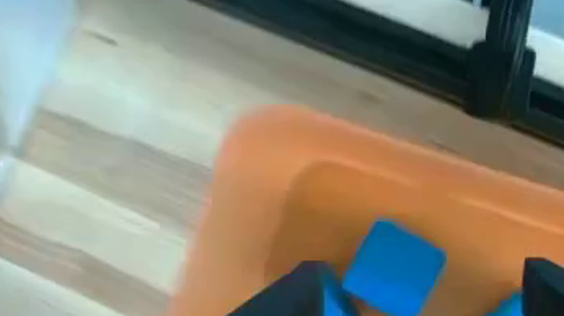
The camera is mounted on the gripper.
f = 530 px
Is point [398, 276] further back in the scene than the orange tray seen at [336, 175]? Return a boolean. false
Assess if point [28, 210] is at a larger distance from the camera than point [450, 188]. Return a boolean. true
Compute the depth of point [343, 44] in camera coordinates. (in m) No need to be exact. 0.22
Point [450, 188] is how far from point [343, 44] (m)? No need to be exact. 0.08
